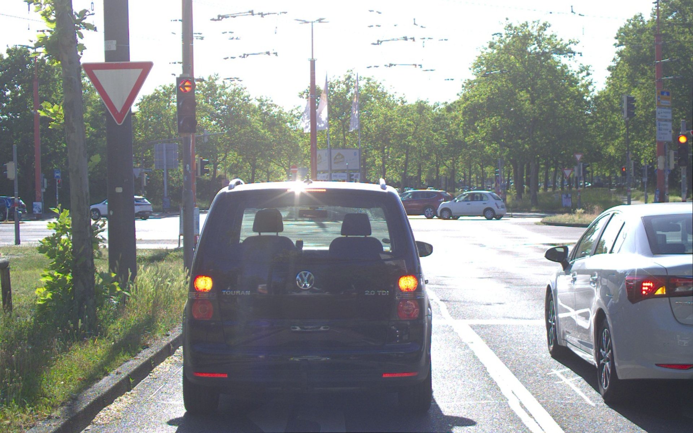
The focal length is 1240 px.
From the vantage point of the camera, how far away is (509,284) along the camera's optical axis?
2223 cm

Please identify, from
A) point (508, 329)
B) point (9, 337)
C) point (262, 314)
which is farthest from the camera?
point (508, 329)

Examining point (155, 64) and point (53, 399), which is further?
point (155, 64)

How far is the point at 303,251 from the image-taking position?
9.87 m

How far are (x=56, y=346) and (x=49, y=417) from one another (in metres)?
2.96

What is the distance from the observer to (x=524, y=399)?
927cm

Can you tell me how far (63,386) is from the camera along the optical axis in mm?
8811

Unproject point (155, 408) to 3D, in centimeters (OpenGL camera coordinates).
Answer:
(-129, -133, -843)

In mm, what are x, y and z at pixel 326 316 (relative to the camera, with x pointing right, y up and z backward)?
(-118, -674, -7994)

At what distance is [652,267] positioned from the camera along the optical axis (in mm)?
8484

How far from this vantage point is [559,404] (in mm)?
9143

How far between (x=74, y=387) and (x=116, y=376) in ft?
2.12

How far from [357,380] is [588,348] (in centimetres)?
309

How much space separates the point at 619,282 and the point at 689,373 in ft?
3.27

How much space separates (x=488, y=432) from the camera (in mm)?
8115

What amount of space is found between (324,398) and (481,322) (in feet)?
22.8

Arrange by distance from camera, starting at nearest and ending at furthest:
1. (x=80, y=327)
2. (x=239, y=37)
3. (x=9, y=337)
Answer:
(x=9, y=337), (x=80, y=327), (x=239, y=37)

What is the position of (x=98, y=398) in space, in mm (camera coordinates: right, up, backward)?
(-1704, -1282, -8571)

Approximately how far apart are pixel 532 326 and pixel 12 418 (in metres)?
8.18

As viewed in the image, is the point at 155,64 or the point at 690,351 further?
the point at 155,64

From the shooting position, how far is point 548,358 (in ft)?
38.7

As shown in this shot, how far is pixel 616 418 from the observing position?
848cm

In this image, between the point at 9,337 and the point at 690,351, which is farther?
the point at 9,337
